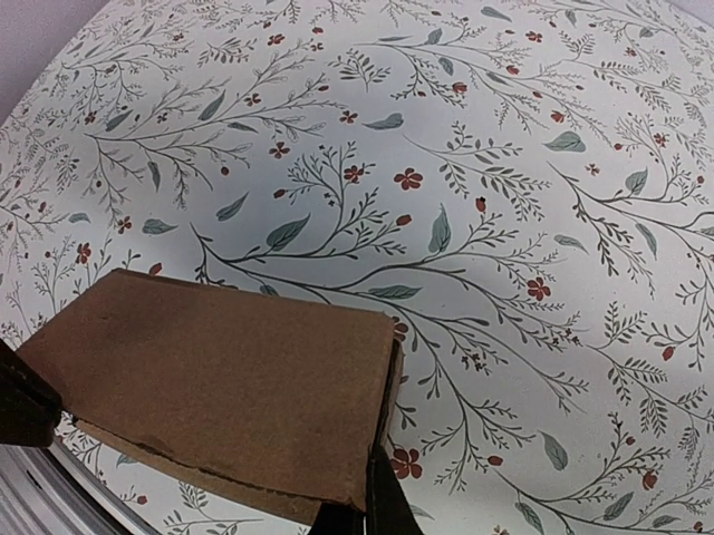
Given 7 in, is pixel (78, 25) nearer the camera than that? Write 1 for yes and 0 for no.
0

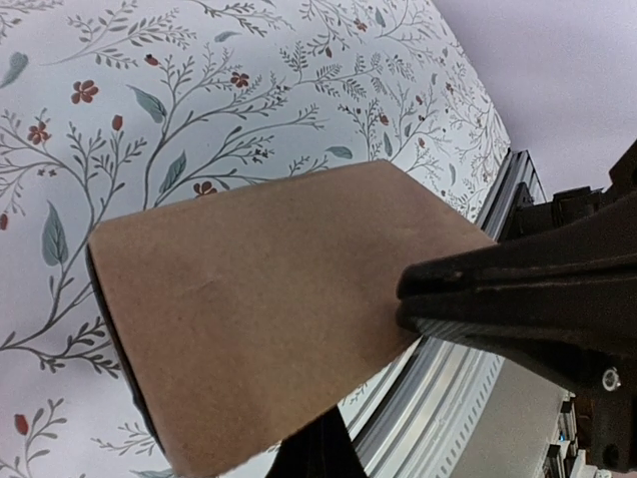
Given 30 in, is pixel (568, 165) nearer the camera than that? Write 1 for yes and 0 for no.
1

